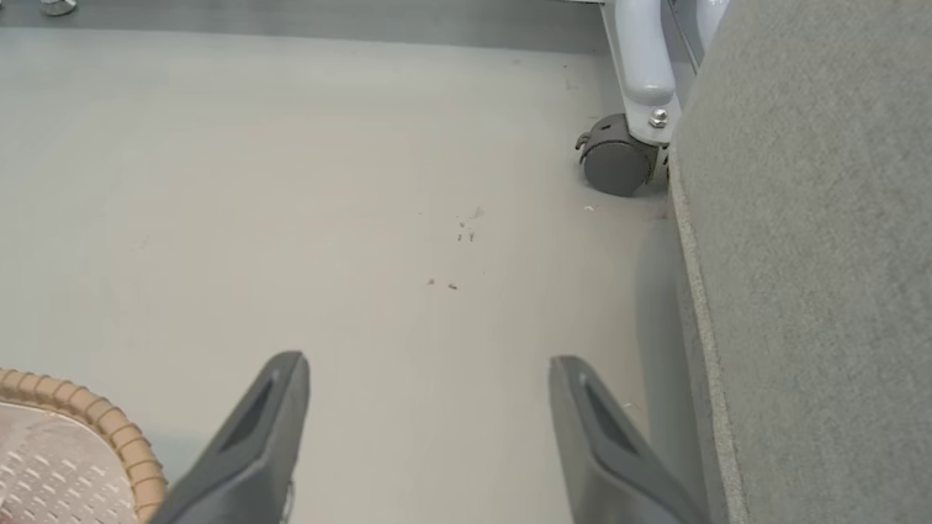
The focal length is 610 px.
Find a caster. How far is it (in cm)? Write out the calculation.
Location: (617, 154)
Endpoints: (590, 132), (643, 185)
Apparent size = sqrt((643 - 590)^2 + (185 - 132)^2) = 75 px
Physical size ≈ 5.8 cm
Depth = focal length * physical size / apparent size = 610 * 5.8 / 75 = 47.2 cm
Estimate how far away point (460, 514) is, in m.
0.339
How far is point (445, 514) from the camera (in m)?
0.339
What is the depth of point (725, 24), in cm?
29.8
